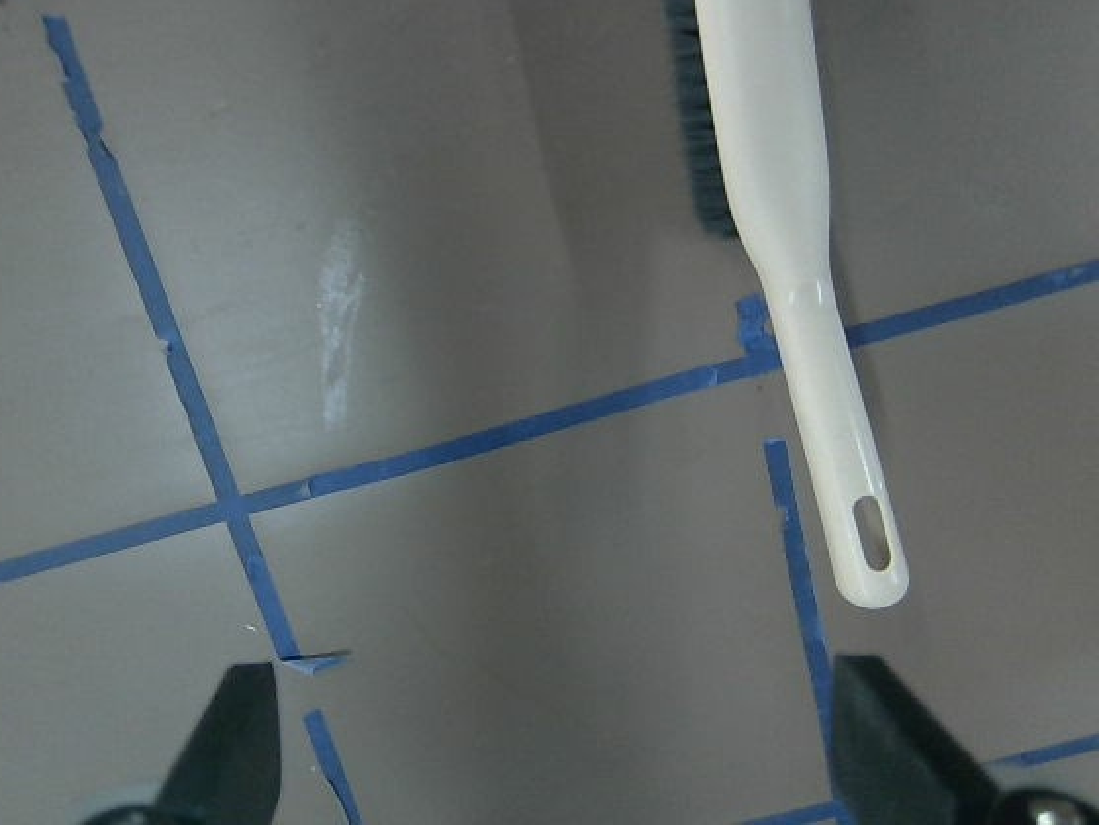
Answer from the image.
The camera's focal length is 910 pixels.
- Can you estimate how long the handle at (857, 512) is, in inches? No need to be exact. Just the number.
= 5
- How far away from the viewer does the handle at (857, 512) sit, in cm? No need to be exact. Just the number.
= 33
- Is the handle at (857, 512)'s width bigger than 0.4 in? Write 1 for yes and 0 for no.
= 1
